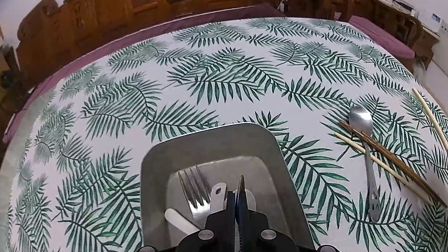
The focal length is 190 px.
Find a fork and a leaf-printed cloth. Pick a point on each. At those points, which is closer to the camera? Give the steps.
Fork: pixel (196, 190), depth: about 19.4 cm
Leaf-printed cloth: pixel (294, 77), depth: about 29.9 cm
Comparison: 19.4 < 29.9
Closer: fork
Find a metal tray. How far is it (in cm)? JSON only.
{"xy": [225, 152], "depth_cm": 20.2}
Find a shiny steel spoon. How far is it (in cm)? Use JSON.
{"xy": [359, 117], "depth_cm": 21.9}
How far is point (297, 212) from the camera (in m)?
0.14
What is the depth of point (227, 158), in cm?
21.0
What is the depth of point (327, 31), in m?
0.43
